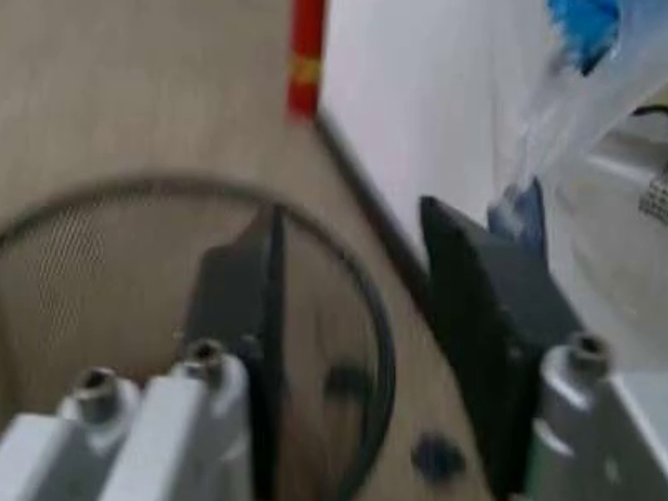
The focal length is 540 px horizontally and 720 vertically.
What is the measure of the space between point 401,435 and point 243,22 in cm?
129.7

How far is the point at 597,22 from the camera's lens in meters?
0.425

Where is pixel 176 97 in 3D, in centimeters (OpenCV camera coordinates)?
(-35.5, -25.9, 119.0)

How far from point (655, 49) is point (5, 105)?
3.726 feet

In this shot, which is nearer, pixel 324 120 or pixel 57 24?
pixel 324 120

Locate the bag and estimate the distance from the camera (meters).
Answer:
(653,0), 0.382 meters

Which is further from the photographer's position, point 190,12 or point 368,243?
point 190,12

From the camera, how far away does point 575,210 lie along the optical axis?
47.5cm

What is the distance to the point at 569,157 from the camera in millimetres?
474

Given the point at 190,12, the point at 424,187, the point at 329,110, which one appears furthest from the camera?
the point at 190,12

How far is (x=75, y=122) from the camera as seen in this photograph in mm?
1046

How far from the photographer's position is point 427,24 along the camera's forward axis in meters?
0.705

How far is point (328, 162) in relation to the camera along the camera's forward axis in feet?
3.452

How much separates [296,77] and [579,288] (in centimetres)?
80.3

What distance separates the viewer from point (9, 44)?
4.288 feet

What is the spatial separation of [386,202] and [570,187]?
0.386 meters

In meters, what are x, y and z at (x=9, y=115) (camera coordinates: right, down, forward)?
(-0.654, -0.203, 1.035)

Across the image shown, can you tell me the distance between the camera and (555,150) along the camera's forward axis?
487 mm

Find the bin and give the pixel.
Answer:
(105, 192)
